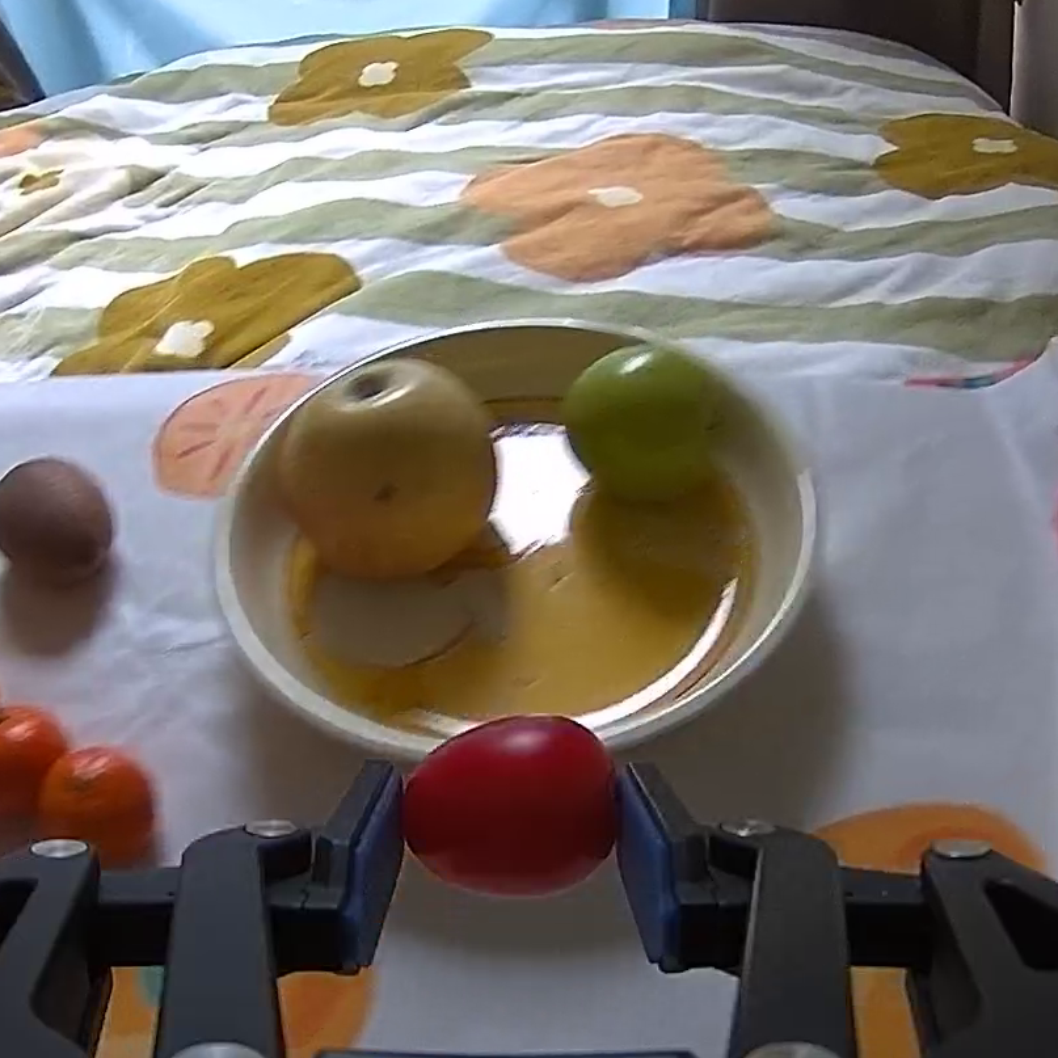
Query: Suppose the yellow apple leans over sideways onto the green fruit at column 641, row 421. Which side of the yellow apple should be propped, left or right, camera's view?
1: left
2: right
Result: 2
Query: If this photo were printed on thin paper, held up to a light and viewed from the back, on which side would the brown kiwi be: left or right?
1: left
2: right
Result: 2
Query: After mirroring the image top-to-bottom, which would appear higher, the red tomato at column 510, row 805 or the yellow apple?
1: the red tomato
2: the yellow apple
Result: 1
Query: If the gripper traveled in a straight line from the camera to each object, which trip would be shorter, the yellow apple or the red tomato at column 510, row 805?
1: the red tomato
2: the yellow apple
Result: 1
Query: The brown kiwi would fall on which page of a book spread, left or right, if the image is printed as-is?
1: right
2: left
Result: 2
Query: Would `dist(the red tomato at column 510, row 805) > dist(the green fruit at column 641, row 421)` evaluate to true, with dist measured from the camera?
1: no
2: yes
Result: 1
